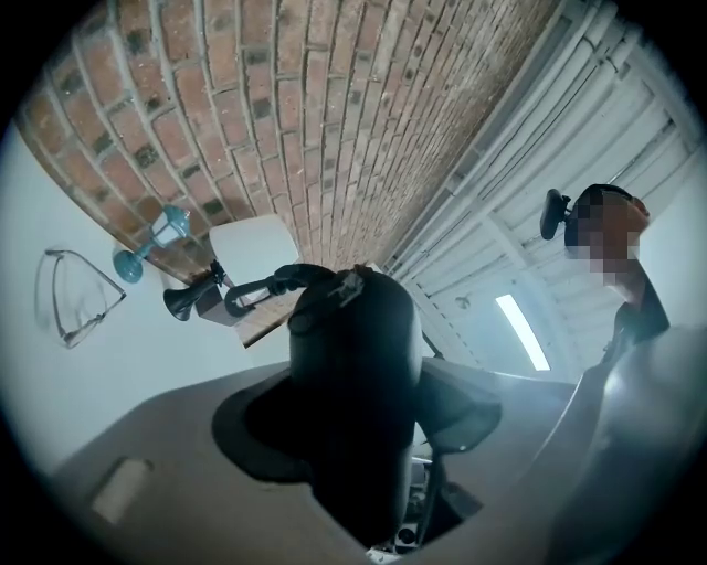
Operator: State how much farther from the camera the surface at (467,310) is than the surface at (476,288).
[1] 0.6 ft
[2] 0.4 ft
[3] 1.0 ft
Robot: 3
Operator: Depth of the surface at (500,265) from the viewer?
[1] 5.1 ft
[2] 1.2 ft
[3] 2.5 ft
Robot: 1
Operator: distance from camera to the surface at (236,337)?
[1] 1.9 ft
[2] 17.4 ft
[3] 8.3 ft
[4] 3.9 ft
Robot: 1
